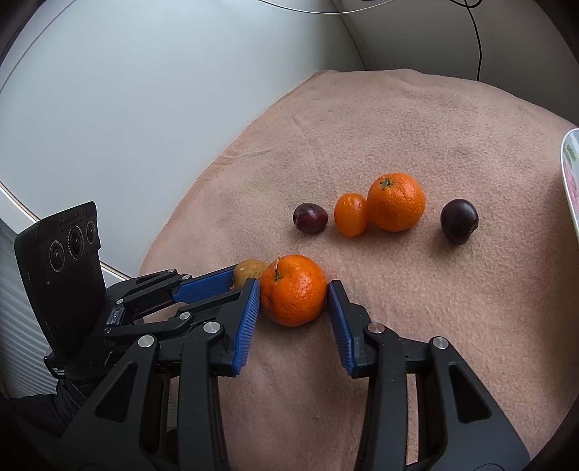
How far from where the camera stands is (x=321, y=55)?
0.325m

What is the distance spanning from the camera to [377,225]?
139 millimetres

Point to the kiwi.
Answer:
(248, 272)

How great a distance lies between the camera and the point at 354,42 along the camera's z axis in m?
0.343

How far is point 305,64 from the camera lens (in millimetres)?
317

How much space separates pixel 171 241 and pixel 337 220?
8.71 inches

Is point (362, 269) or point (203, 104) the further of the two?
point (203, 104)

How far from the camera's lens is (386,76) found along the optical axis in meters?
0.227

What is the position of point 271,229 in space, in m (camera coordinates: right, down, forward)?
(-0.016, 0.000, 0.184)

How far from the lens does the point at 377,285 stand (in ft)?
0.387

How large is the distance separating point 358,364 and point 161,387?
7.0 cm

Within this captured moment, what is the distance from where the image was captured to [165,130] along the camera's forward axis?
241 mm

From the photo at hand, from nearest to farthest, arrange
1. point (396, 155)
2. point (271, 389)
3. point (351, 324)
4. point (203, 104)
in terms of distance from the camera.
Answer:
point (351, 324)
point (271, 389)
point (396, 155)
point (203, 104)

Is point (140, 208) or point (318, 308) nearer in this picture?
point (318, 308)

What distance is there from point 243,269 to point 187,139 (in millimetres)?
219

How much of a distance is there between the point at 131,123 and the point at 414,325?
13.46 inches

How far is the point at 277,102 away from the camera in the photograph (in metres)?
0.320

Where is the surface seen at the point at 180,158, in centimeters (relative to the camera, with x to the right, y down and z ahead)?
(-15.4, -9.7, 27.1)
